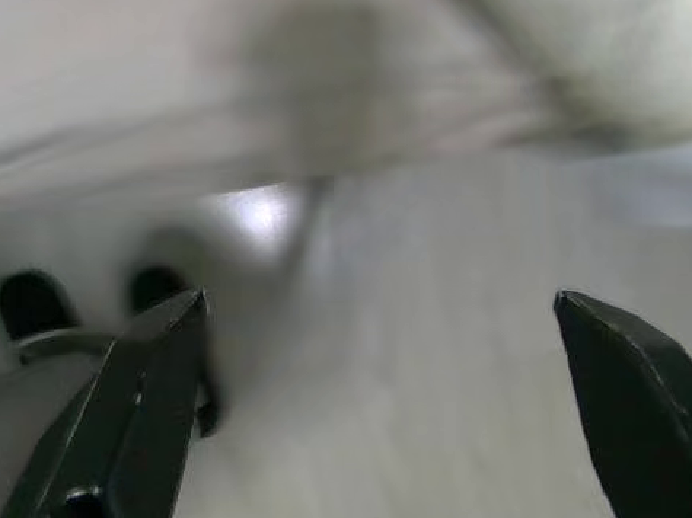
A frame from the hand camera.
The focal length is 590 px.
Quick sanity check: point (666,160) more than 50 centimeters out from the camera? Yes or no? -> no
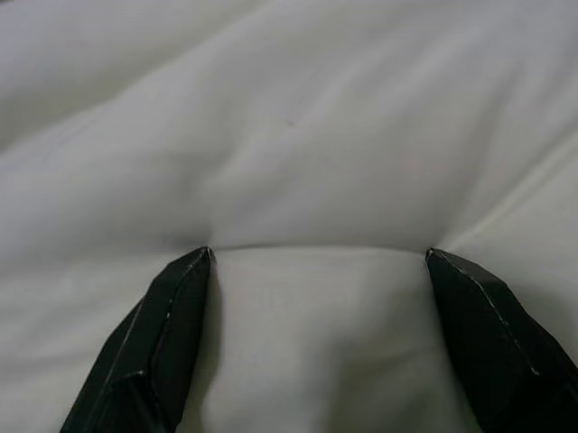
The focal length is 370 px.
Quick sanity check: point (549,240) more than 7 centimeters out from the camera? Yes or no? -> yes
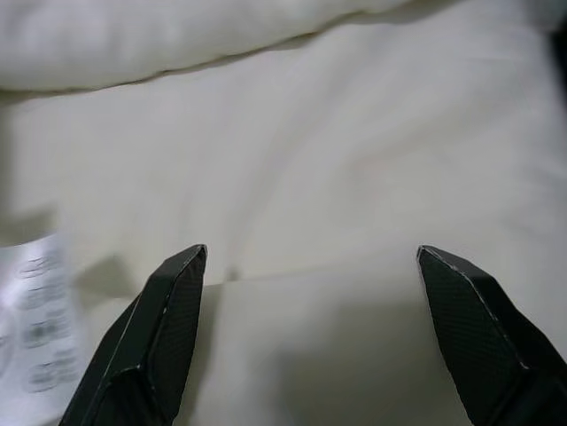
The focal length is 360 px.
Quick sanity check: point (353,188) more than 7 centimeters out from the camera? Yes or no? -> yes
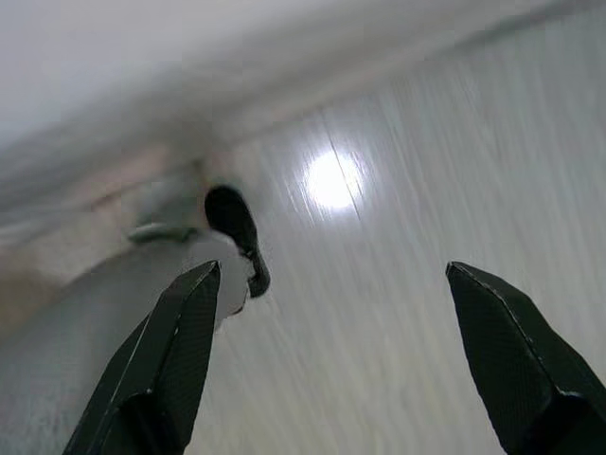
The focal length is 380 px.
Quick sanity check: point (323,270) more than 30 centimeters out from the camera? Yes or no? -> yes
